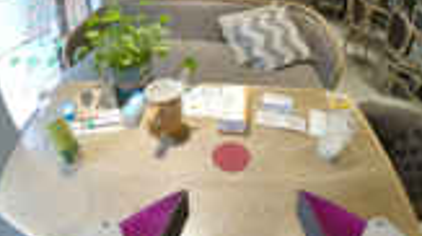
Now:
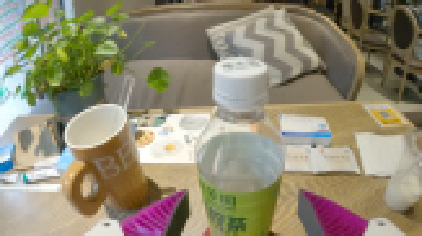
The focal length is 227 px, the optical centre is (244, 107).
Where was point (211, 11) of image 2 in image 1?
[223, 2]
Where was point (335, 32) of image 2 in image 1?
[325, 31]
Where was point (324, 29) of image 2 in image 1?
[318, 27]
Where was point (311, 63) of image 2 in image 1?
[302, 55]
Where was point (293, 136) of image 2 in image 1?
[269, 106]
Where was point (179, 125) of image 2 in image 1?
[200, 94]
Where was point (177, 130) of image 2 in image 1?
[199, 97]
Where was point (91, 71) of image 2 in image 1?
[146, 55]
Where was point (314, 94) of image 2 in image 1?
[300, 80]
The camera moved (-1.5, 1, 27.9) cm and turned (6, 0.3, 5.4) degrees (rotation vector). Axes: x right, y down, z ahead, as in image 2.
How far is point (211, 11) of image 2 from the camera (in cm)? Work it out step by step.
Same point in image 1: (223, 2)
Lens distortion: too large to triangulate
Depth: about 125.0 cm
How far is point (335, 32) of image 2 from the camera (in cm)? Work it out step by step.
Same point in image 1: (325, 31)
Lens distortion: too large to triangulate
Depth: about 108.9 cm
